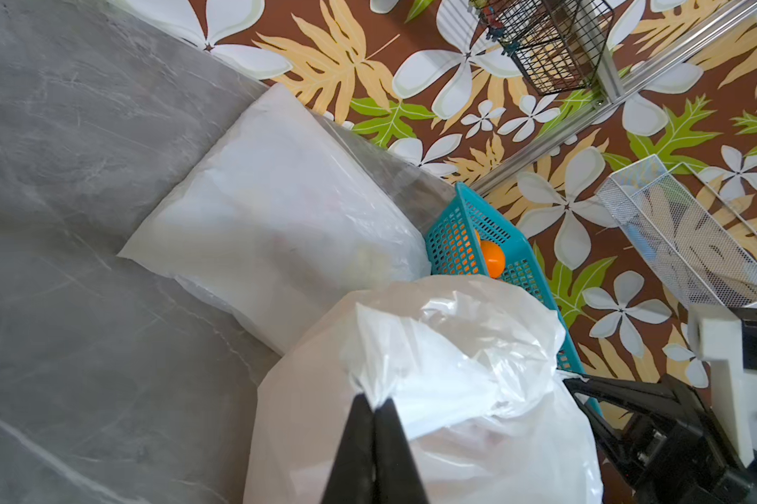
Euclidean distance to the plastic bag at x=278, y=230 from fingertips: 30.8cm
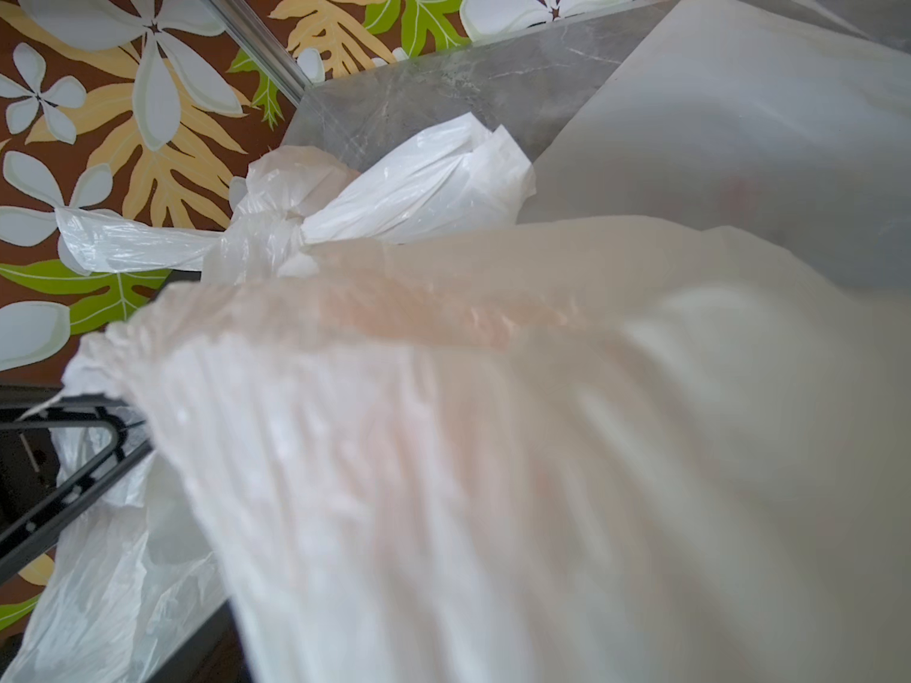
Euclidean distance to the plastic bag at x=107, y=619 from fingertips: 12.7cm
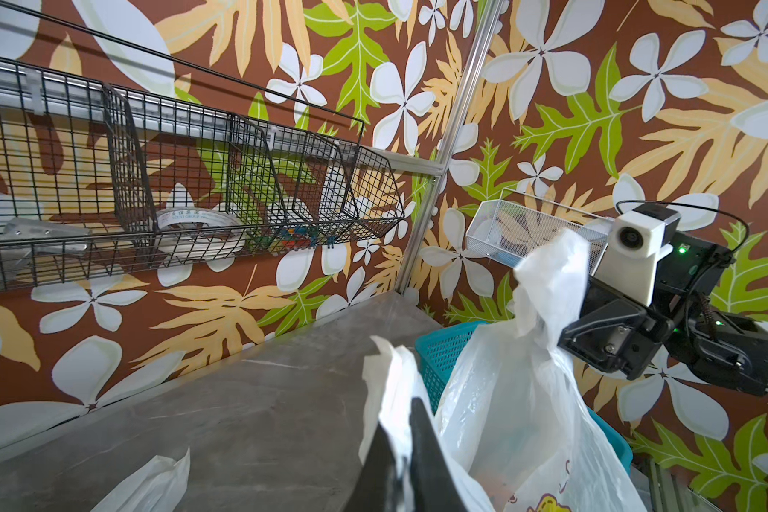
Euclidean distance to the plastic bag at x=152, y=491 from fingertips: 30.3cm
